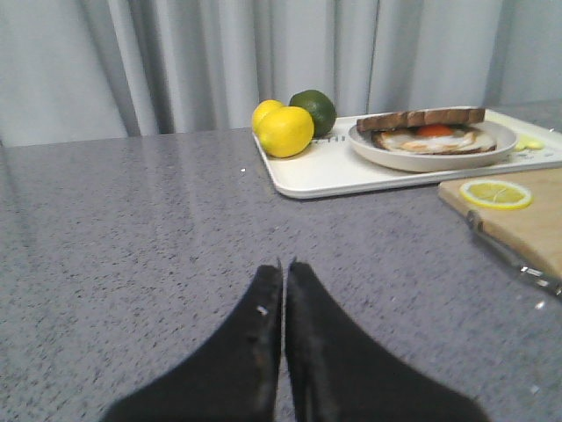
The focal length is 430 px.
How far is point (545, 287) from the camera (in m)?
0.289
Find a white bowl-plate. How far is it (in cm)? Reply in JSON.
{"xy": [405, 162], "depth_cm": 47.0}
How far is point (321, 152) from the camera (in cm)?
57.7
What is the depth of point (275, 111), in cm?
56.1
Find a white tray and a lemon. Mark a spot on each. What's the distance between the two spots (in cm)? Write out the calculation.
White tray: pixel (328, 169), depth ≈ 52.0 cm
Lemon: pixel (285, 129), depth ≈ 53.5 cm
Gap across the image ≈ 7.2 cm
Depth gap = 53.5 - 52.0 = 1.5 cm
Total distance = √(gap across the image² + depth gap²) = √(7.2² + 1.5²) = 7.4 cm
